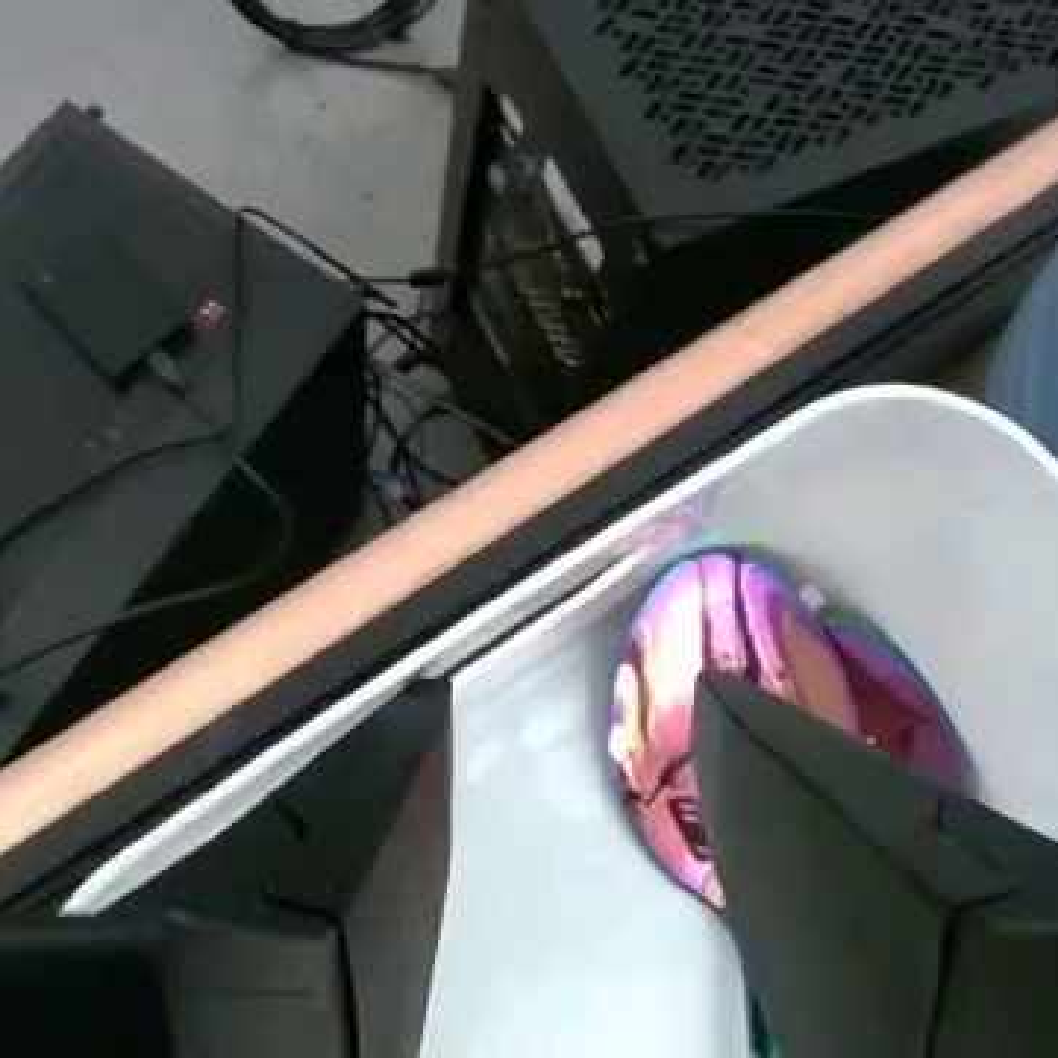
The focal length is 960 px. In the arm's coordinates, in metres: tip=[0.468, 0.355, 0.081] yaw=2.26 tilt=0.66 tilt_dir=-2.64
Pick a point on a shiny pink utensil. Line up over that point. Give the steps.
Shiny pink utensil: at (727, 624)
Going straight down, the gripper lands at: (481, 751)
Offset right in the picture ≈ 0.036 m
Offset up in the picture ≈ 0.018 m
Picture right, in the arm's axes = (cos(yaw), sin(yaw)) = (cos(2.26), sin(2.26)) = (-0.636, 0.772)
Picture up, in the arm's axes = (-sin(yaw), cos(yaw)) = (-0.772, -0.636)
Move = offset right · picture right + offset up · picture up = 0.036 · (-0.636, 0.772) + 0.018 · (-0.772, -0.636) = (-0.037, 0.016) m
New position = tip + move = (0.468, 0.355) + (-0.037, 0.016) = (0.431, 0.371) m
Length of the move = √((-0.037)² + 0.016²) = 0.040 m
Lined up already (within 0.02 m)? 0.040 ≥ 0.02, so no
